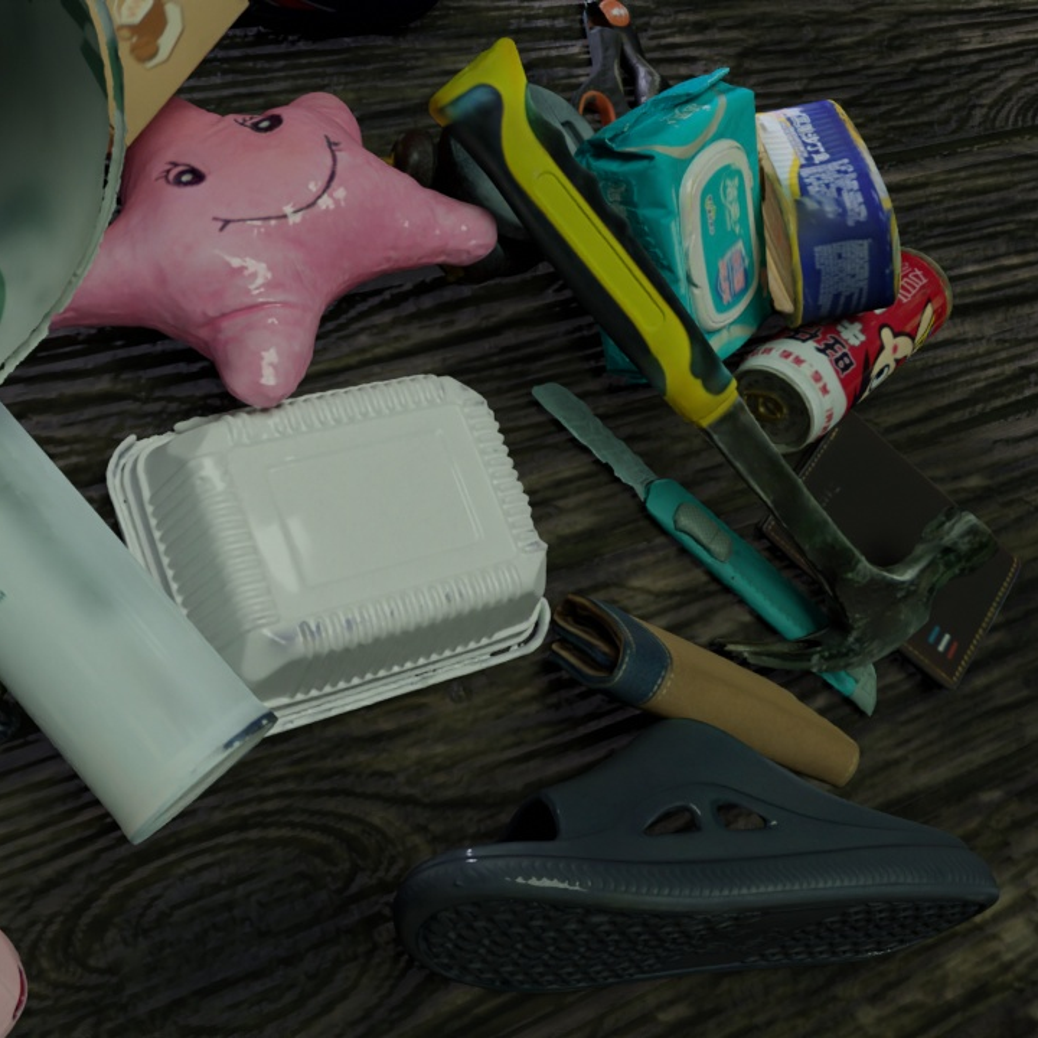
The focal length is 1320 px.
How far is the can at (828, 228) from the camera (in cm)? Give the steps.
Endpoints: (807, 103), (844, 318)
Real span: about 10.9 cm
Apparent span = sqrt((844 - 807)^2 + (318 - 103)^2) = 218 px
Depth = focal length * real span / apparent span = 1320 * 10.9 / 218 = 66.0 cm
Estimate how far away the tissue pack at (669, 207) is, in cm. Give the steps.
Endpoints: (607, 124), (756, 332)
Real span: about 12.0 cm
Apparent span = sqrt((756 - 607)^2 + (332 - 124)^2) = 256 px
Depth = focal length * real span / apparent span = 1320 * 12.0 / 256 = 61.9 cm
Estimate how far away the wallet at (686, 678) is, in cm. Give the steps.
Endpoints: (551, 623), (858, 764)
Real span: about 14.3 cm
Apparent span = sqrt((858 - 551)^2 + (764 - 623)^2) = 338 px
Depth = focal length * real span / apparent span = 1320 * 14.3 / 338 = 55.8 cm
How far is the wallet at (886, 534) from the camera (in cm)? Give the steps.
Endpoints: (800, 460), (993, 623)
Real span: about 12.7 cm
Apparent span = sqrt((993 - 800)^2 + (623 - 460)^2) = 253 px
Depth = focal length * real span / apparent span = 1320 * 12.7 / 253 = 66.3 cm
